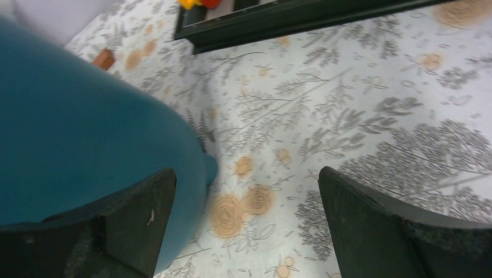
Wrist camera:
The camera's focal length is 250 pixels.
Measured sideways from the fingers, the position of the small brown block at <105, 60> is 25 cm left.
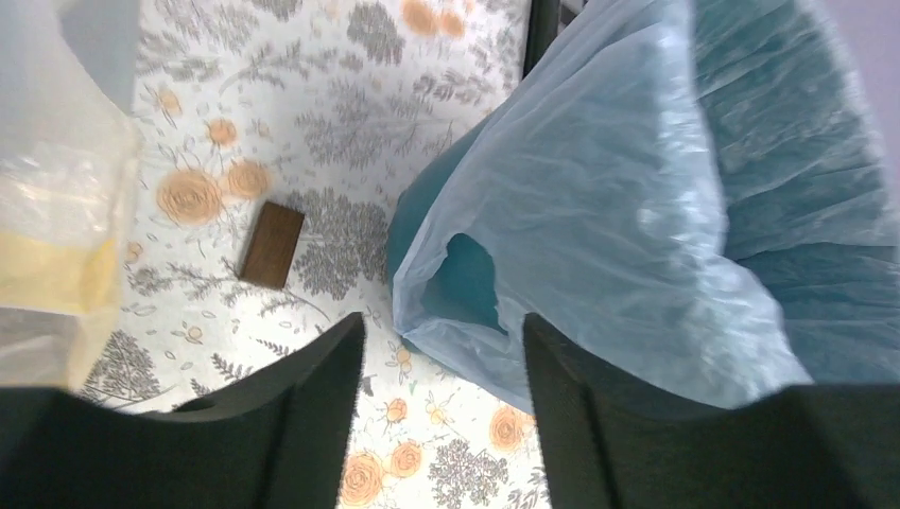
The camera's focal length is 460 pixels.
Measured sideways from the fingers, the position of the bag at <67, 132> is 13 cm left.
